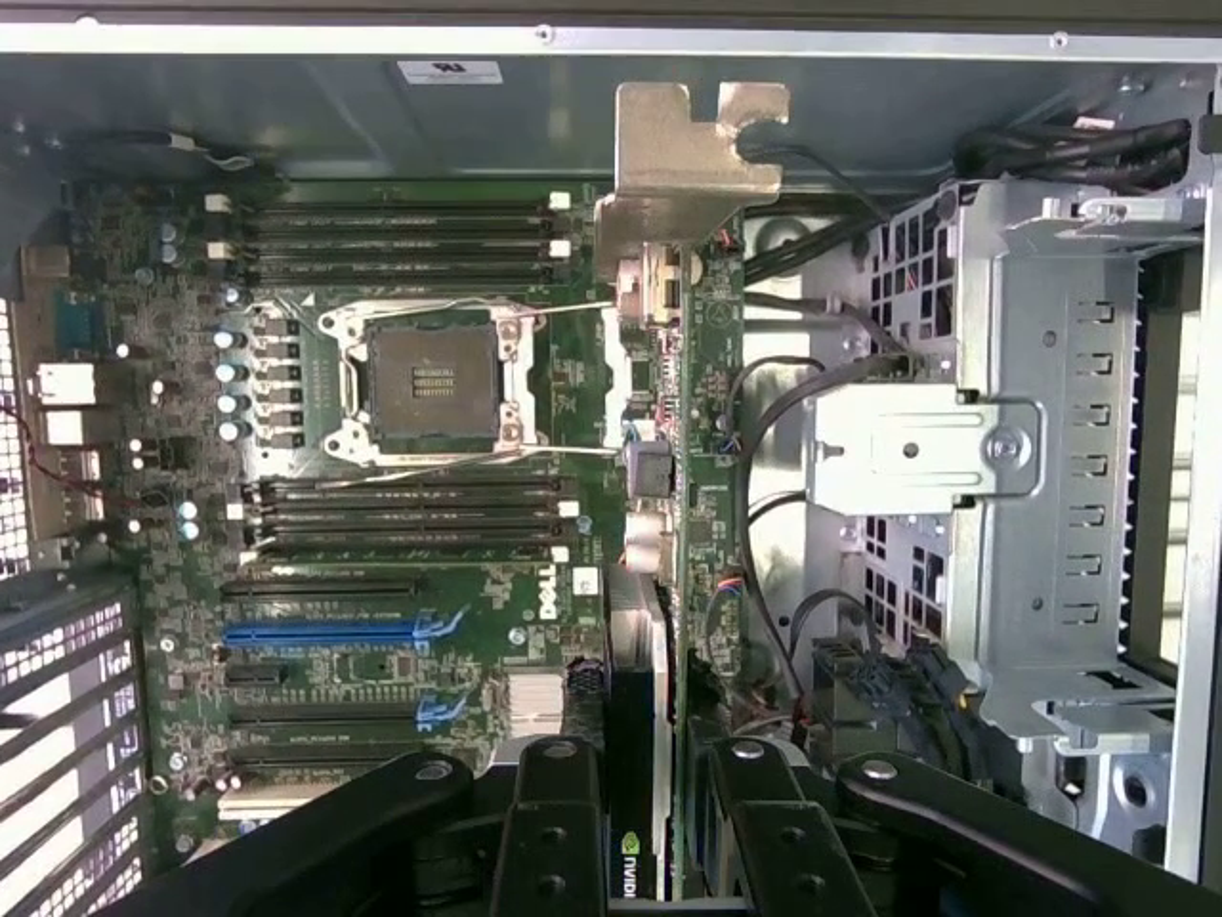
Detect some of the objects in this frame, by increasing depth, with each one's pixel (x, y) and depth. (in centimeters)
1. black cable bundle: [1152, 157], 23.7 cm
2. metal drive cage: [71, 751], 30.4 cm
3. black memory slot: [375, 209], 33.6 cm
4. black memory slot: [445, 232], 33.7 cm
5. blue pcie slot: [422, 631], 34.2 cm
6. cpu socket: [422, 381], 34.3 cm
7. black memory slot: [294, 518], 34.6 cm
8. green motherboard: [371, 470], 34.7 cm
9. black memory slot: [533, 488], 34.8 cm
10. black memory slot: [340, 587], 35.1 cm
11. black memory slot: [323, 713], 35.7 cm
12. black cable bundle: [793, 255], 35.8 cm
13. black memory slot: [264, 755], 35.8 cm

